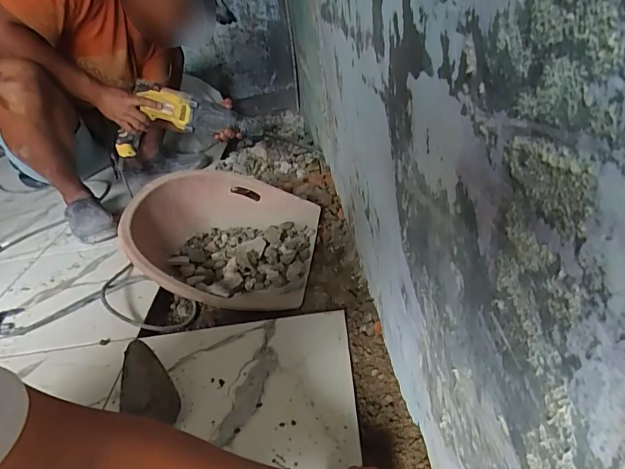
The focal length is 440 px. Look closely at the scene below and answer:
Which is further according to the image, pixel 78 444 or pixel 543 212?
pixel 78 444

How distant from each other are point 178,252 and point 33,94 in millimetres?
505

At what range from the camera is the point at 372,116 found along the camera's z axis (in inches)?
18.25

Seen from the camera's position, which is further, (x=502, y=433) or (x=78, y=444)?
(x=78, y=444)

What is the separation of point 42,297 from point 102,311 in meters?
0.244

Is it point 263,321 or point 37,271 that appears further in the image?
point 37,271

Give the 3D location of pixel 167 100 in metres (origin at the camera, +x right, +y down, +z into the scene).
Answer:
(-0.406, -0.376, 1.292)

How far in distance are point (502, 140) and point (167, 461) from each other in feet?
0.997

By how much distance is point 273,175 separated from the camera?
5.314ft

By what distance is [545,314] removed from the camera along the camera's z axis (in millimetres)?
170

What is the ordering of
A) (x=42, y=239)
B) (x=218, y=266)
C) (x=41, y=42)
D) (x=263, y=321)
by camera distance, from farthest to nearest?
(x=42, y=239)
(x=41, y=42)
(x=218, y=266)
(x=263, y=321)

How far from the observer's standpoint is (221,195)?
3.942 ft

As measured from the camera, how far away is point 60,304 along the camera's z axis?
102.4cm

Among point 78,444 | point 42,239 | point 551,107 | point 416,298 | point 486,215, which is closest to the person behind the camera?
point 551,107

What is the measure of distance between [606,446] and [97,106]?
1421 mm

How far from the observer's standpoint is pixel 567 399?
0.160m

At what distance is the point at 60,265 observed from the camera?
1211mm

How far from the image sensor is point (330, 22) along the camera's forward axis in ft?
2.341

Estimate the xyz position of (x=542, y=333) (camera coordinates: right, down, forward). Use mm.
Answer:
(94, 40, 174)

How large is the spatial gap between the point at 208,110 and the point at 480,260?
1.188 meters

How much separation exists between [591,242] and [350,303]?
29.69 inches

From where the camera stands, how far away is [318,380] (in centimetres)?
69.5

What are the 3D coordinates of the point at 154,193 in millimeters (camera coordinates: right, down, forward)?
(-382, -98, 1108)
